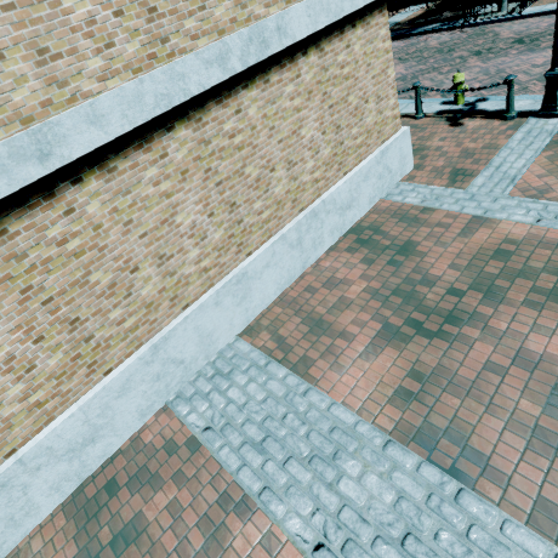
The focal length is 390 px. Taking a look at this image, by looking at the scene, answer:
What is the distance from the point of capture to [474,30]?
14.1m

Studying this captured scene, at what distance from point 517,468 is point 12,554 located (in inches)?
198

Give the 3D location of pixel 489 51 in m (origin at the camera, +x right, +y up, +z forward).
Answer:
(6.59, 7.18, 11.89)

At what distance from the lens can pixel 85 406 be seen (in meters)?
4.33

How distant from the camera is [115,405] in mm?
4603

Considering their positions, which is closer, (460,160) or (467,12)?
(460,160)

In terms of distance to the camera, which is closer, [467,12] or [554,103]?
[554,103]

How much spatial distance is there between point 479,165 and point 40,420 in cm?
772

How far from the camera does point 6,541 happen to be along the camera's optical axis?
4192 millimetres

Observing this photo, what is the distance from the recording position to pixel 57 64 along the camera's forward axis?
10.4ft

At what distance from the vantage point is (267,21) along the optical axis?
4386mm

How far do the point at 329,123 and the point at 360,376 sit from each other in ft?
12.1

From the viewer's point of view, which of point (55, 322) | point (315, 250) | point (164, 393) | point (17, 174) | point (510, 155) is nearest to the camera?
point (17, 174)

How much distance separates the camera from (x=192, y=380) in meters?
5.24

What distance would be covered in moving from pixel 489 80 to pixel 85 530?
1250cm

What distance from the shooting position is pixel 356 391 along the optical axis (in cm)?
449

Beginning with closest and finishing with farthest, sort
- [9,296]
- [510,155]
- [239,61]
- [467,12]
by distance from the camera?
[9,296]
[239,61]
[510,155]
[467,12]

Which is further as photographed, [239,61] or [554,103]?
[554,103]

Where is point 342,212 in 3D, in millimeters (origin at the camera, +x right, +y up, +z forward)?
(1063, 1139, 6535)

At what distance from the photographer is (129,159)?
389 centimetres

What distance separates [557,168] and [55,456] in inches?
322

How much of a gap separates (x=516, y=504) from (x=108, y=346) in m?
4.09

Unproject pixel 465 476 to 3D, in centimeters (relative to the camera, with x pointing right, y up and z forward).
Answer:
(160, -168, 363)
